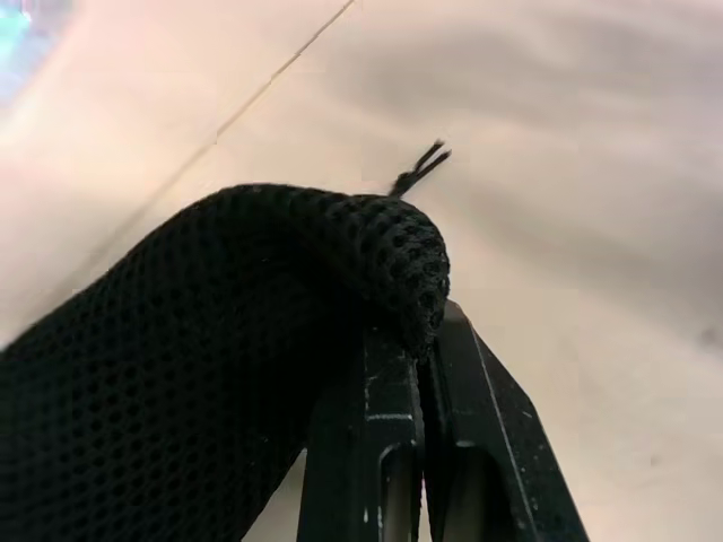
[request] I need to know: is the spot at (33, 388) nearer the camera than the spot at (314, 50) is?
[reply] Yes.
[request] If I'm looking through this camera, how far away is the spot at (279, 218)? Give it in centimetres. Leave out the unit.
[reply] 7.6
[request] does the camera sit more than 8 cm from the spot at (104, 215)
[reply] Yes.
[request] What is the depth value of the spot at (273, 200)? Give it in centimetres. Leave out the unit.
[reply] 7.6
